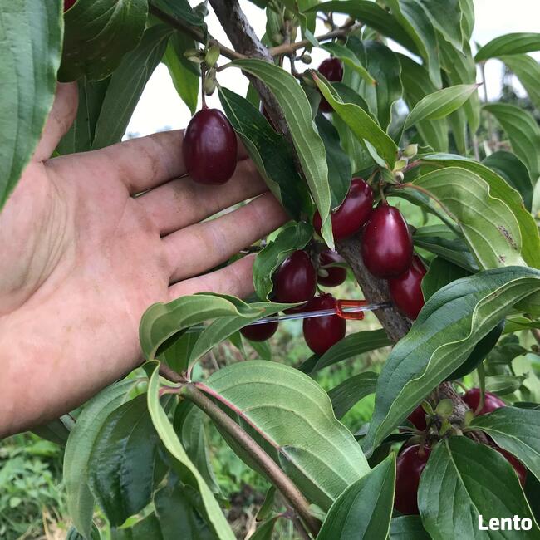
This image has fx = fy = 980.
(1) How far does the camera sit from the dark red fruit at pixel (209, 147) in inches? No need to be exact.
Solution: 14 in
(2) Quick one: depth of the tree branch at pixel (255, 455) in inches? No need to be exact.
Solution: 12 in
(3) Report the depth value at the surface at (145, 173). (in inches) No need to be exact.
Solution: 16 in
